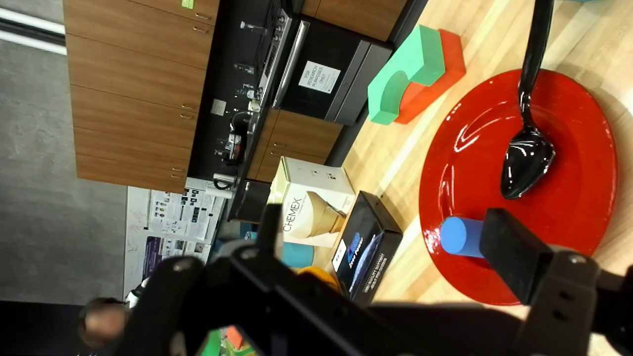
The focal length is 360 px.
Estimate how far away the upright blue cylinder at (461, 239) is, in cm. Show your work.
Physical span ≈ 3.8 cm
Edge pixels: (460, 255), (464, 218)
Span in pixels = √((464 - 460)² + (255 - 218)²) = 37 px
Depth = focal length × physical span / span in pixels = 360 × 3.8 / 37 = 37.0 cm
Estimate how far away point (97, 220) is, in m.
4.647
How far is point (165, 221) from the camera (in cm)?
477.1
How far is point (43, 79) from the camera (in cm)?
338.9
